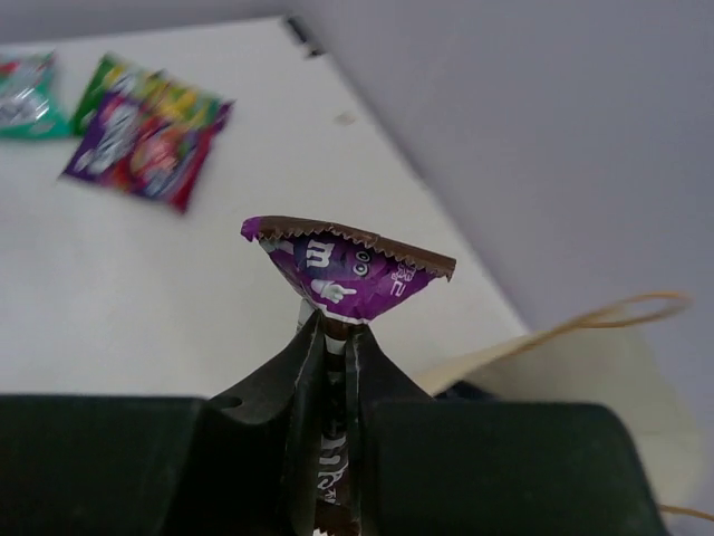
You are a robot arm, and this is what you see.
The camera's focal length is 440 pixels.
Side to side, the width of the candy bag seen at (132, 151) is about 15.6 cm.
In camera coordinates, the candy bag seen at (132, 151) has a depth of 55.4 cm.
